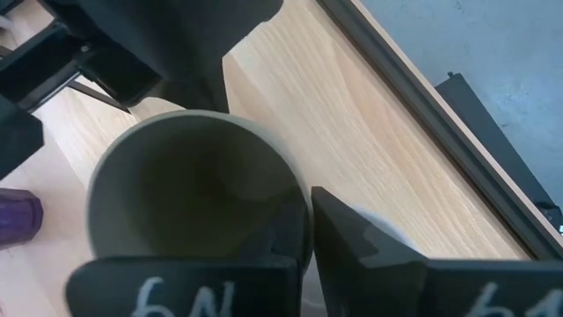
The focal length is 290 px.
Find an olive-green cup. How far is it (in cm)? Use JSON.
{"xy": [198, 194], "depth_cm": 16.9}
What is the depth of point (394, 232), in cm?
24.9
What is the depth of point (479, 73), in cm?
113.3
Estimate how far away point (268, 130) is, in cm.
26.9
